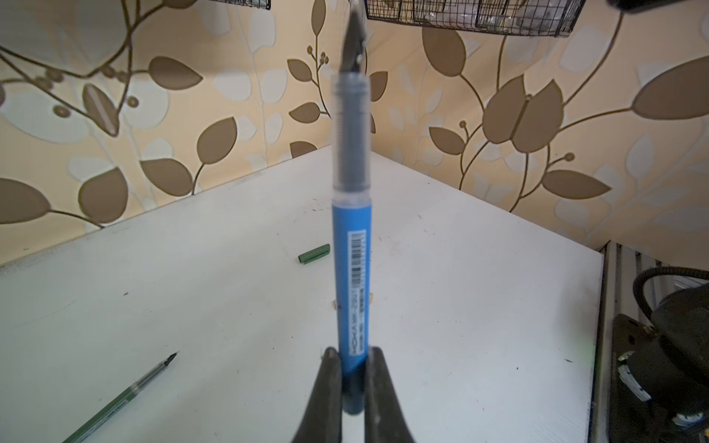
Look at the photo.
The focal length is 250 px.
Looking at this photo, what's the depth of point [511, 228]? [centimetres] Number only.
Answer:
52
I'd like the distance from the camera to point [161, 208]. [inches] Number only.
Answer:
20
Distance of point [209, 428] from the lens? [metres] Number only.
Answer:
0.25
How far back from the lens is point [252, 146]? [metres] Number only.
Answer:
0.63
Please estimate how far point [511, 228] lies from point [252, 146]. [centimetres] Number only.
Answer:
63
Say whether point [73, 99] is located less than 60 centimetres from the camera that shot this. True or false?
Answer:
True
